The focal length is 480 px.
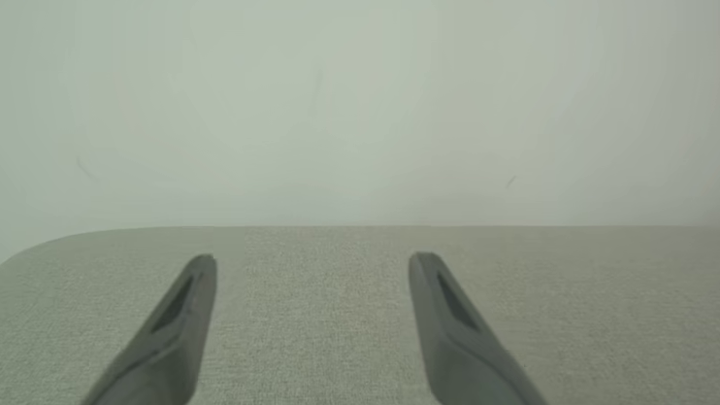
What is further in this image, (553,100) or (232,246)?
(553,100)

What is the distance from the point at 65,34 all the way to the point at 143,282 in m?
0.391

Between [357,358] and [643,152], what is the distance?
0.590m

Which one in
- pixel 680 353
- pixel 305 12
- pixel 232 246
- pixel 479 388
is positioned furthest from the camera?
pixel 305 12

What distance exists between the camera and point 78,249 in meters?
0.454

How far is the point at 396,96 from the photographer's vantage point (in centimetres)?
64.5

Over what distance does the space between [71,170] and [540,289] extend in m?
0.612

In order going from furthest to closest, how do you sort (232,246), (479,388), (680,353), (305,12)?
(305,12)
(232,246)
(680,353)
(479,388)

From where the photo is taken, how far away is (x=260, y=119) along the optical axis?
0.636 metres

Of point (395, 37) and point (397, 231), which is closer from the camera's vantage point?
point (397, 231)

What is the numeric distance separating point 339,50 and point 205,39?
168mm

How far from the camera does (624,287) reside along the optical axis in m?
0.400

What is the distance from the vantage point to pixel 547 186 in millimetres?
707

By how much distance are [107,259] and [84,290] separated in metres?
0.060

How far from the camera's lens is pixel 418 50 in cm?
62.9

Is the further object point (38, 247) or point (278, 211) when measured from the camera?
point (278, 211)

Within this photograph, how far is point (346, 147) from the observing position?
2.166 feet

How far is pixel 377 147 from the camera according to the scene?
0.664 metres

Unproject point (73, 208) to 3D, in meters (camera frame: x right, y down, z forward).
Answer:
(-0.418, 0.006, 0.649)

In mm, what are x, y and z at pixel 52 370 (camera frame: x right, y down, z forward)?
(-201, 109, 278)

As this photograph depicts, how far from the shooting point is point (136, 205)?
25.86 inches

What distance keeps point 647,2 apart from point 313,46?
41.3 centimetres

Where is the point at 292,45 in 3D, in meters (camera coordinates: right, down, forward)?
(-0.087, -0.196, 0.611)
